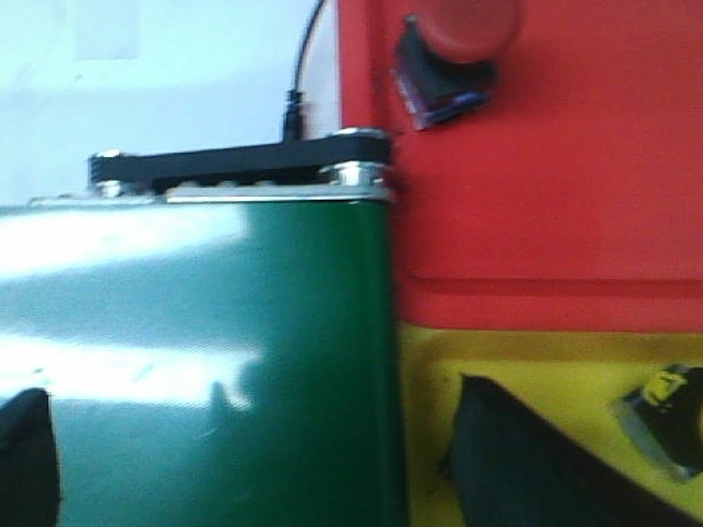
The left-right offset of the yellow tray seen at [570, 375] with respect to the end effector is 12.7 centimeters right.
Looking down the gripper's axis, the fingertips are behind the yellow tray seen at [570, 375] by 16.4 centimeters.
Relative to my fingers, the red plastic tray seen at [564, 207] is on my right.
Depth-wise, along the approach, the red plastic tray seen at [564, 207] lies in front of the fingers by 20.3 centimeters.
